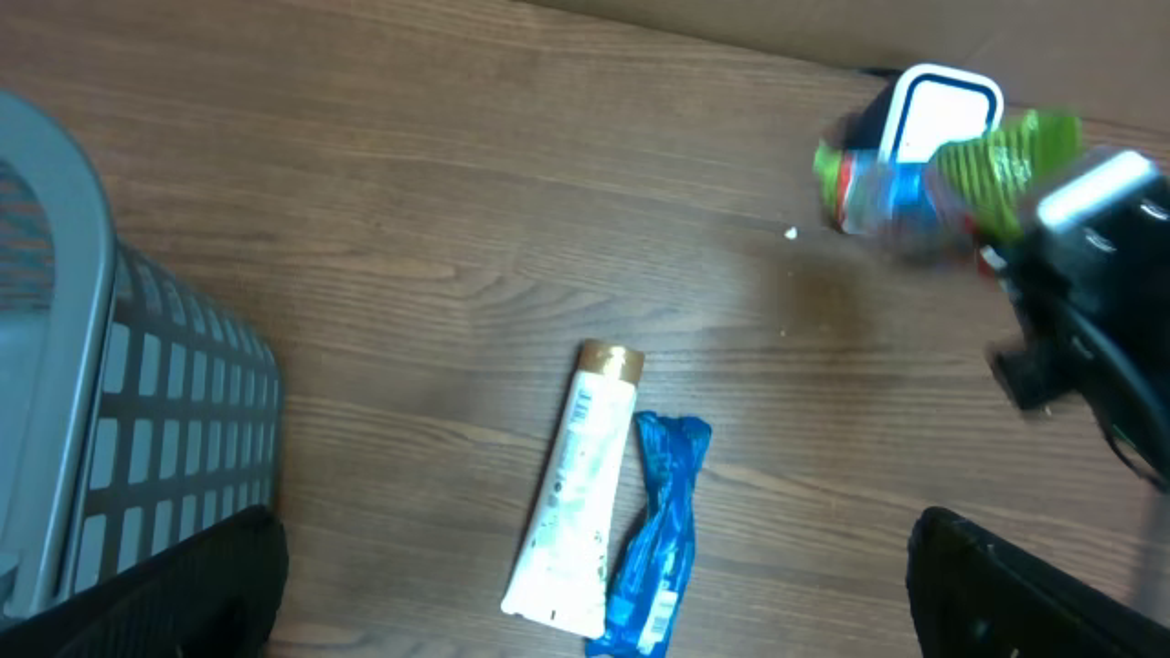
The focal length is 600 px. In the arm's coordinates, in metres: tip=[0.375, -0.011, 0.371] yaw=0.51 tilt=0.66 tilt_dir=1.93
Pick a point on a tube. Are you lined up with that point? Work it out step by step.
Tube: pixel (554, 594)
Spot straight below the gripper: (530, 465)
Error right in the image ≈ 0.021 m
Error up in the image ≈ -0.092 m
Image right, in the arm's axes = (cos(yaw), sin(yaw)) = (cos(0.51), sin(0.51)) = (0.873, 0.488)
Image up, in the arm's axes = (-sin(yaw), cos(yaw)) = (-0.488, 0.873)
Move = error right * image right + error up * image up = 0.021 * (0.873, 0.488) + (-0.092) * (-0.488, 0.873) = (0.063, -0.070) m
Goal = tip + move = (0.375, -0.011) + (0.063, -0.070) = (0.438, -0.081) m
Distance to move = sqrt(0.063^2 + (-0.070)^2) = 0.094 m
Lined up (within 0.02 m)? 0.094 >= 0.02, so no
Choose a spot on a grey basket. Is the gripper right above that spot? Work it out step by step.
Grey basket: pixel (143, 395)
Spot straight below the gripper: (530, 465)
Error right in the image ≈ -0.166 m
Error up in the image ≈ 0.033 m
Image right, in the arm's axes = (cos(yaw), sin(yaw)) = (cos(0.51), sin(0.51)) = (0.873, 0.488)
Image up, in the arm's axes = (-sin(yaw), cos(yaw)) = (-0.488, 0.873)
Move = error right * image right + error up * image up = -0.166 * (0.873, 0.488) + 0.033 * (-0.488, 0.873) = (-0.161, -0.052) m
Goal = tip + move = (0.375, -0.011) + (-0.161, -0.052) = (0.214, -0.063) m
Distance to move = sqrt((-0.161)^2 + (-0.052)^2) = 0.169 m
Lined up (within 0.02 m)? 0.169 >= 0.02, so no
